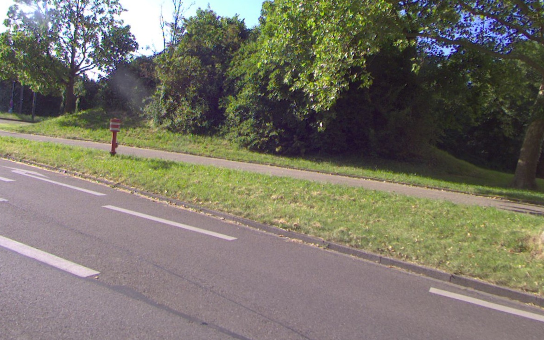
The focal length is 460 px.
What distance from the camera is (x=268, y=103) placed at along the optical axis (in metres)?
20.6

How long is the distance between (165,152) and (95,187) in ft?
31.3

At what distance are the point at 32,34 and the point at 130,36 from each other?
8.23 metres

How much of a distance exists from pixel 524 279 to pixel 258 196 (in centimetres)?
558

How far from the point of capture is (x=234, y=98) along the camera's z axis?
2277cm

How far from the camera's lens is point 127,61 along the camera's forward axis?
103 ft

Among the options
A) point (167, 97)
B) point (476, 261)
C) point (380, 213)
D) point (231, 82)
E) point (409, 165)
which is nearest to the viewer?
point (476, 261)

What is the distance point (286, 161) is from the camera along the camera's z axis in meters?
18.8

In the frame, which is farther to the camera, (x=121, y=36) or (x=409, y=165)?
(x=121, y=36)

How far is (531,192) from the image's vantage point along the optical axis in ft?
53.0

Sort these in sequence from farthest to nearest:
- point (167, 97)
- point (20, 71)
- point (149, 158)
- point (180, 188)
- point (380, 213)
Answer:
1. point (20, 71)
2. point (167, 97)
3. point (149, 158)
4. point (180, 188)
5. point (380, 213)

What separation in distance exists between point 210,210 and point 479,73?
58.5ft

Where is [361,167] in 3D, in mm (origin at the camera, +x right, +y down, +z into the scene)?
(3525, -92, 18510)

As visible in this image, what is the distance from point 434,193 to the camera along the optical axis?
13.9 metres

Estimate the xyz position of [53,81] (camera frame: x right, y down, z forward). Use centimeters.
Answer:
(-1480, -572, 2964)

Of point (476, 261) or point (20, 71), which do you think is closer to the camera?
point (476, 261)

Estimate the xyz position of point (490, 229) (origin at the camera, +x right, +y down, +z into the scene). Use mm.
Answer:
(3905, 1030, 8612)

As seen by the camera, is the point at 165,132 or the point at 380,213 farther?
the point at 165,132

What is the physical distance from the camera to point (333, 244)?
772cm

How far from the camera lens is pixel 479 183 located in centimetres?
1845

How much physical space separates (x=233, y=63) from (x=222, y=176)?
1196 centimetres

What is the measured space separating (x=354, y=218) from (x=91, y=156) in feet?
31.7

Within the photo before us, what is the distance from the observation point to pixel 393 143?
2028 centimetres
